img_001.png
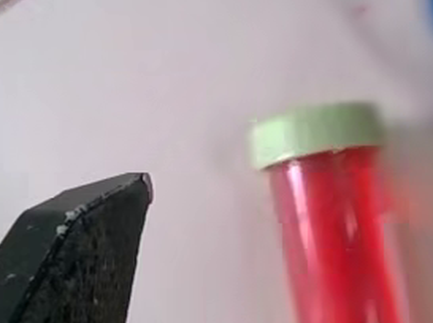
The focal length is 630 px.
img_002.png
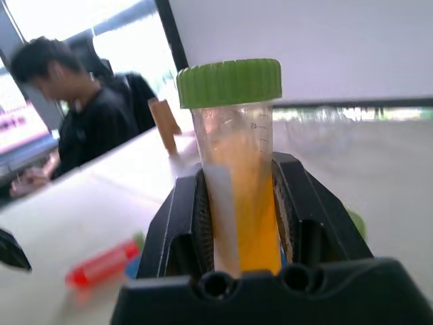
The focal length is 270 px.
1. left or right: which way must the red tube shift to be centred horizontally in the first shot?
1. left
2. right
1
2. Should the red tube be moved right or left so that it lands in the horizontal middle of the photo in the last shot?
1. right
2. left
1
